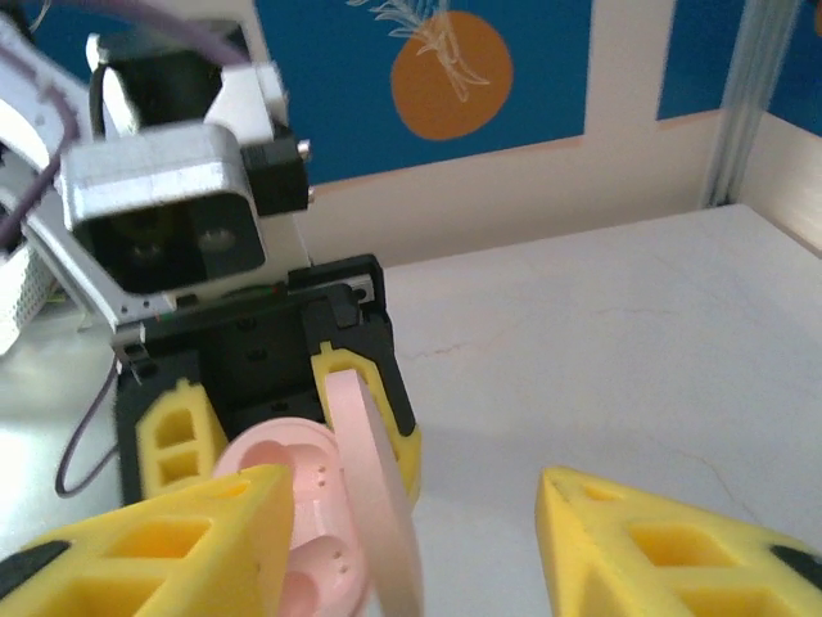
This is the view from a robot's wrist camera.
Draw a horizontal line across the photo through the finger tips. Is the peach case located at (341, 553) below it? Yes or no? Yes.
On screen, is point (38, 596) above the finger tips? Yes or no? No.
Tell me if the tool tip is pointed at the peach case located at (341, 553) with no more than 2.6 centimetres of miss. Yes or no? no
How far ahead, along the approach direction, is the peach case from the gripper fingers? Roughly 1.7 centimetres ahead of the tips.
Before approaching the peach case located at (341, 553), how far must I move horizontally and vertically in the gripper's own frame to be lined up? You'd move 1.9 centimetres left and 4.1 centimetres down.
